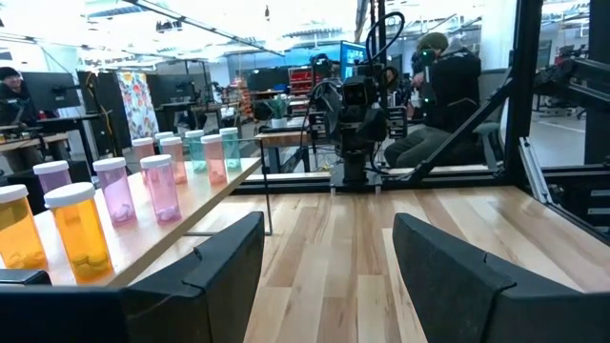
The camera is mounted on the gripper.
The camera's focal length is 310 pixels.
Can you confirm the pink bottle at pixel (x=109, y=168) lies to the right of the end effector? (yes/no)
No

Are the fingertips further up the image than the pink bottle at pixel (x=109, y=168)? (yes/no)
No.

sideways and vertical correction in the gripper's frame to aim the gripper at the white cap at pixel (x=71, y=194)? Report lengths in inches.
The in-plane displacement from the gripper axis to the white cap at pixel (x=71, y=194) amounts to 6.2 in left and 0.9 in down.

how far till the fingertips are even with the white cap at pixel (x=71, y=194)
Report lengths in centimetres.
7.7 cm in the pointing direction.

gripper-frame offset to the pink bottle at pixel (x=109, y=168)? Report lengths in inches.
The gripper should go 7.3 in left, 1.3 in down and 6.3 in forward.

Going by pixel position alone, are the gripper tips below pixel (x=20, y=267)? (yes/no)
No.

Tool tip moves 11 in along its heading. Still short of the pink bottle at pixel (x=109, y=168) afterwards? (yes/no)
No

